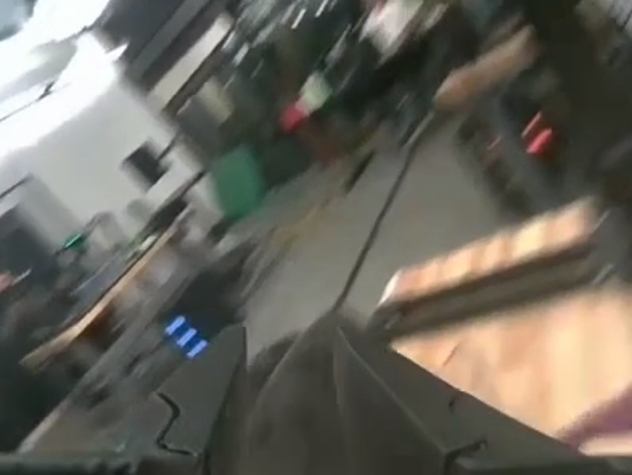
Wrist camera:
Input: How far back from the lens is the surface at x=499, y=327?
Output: 66.5 cm
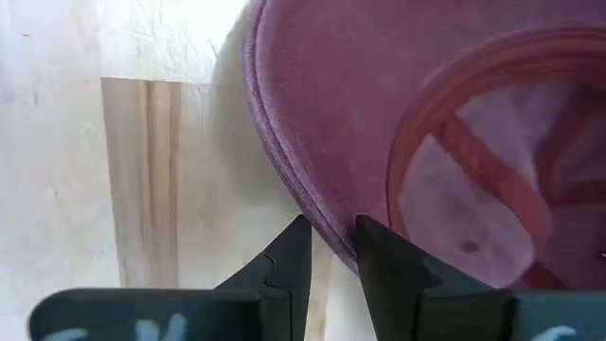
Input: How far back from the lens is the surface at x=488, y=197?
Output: 13.7 cm
